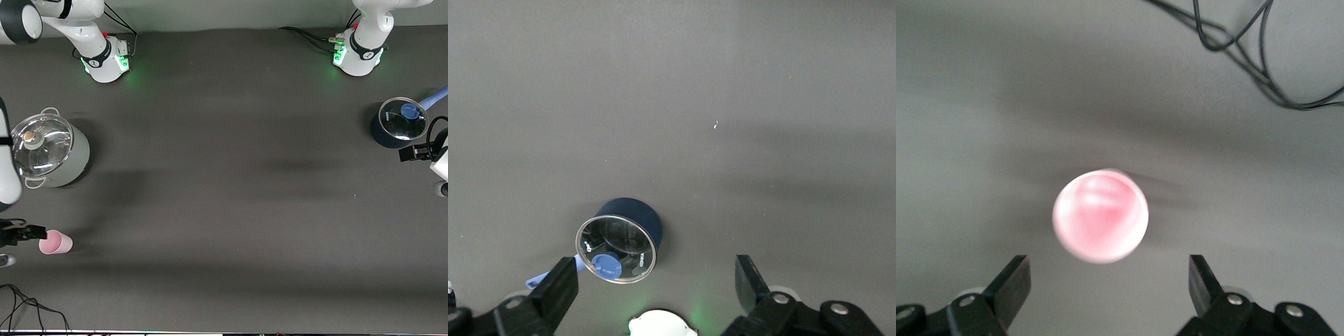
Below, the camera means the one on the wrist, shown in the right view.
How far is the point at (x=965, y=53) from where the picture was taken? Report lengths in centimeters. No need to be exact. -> around 29 cm
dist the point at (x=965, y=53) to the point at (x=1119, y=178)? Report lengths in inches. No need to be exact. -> around 8 in
